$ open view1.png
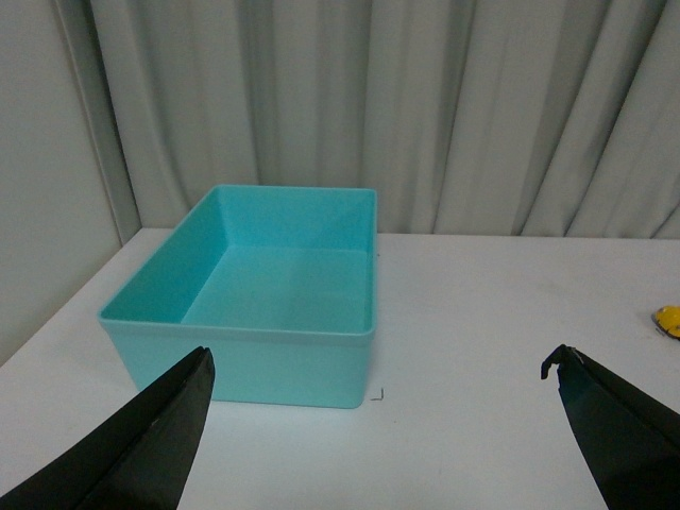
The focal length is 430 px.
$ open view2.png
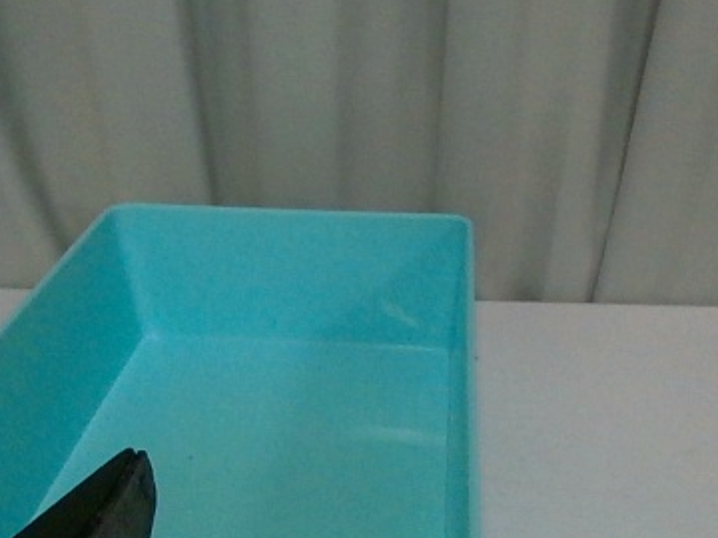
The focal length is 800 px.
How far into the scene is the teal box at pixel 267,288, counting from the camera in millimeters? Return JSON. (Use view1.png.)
{"estimate_mm": 574}

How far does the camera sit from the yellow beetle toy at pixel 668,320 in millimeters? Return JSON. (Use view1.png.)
{"estimate_mm": 504}

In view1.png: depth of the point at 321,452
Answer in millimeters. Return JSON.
{"estimate_mm": 364}

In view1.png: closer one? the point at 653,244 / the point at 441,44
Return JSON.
{"estimate": "point at 441,44"}

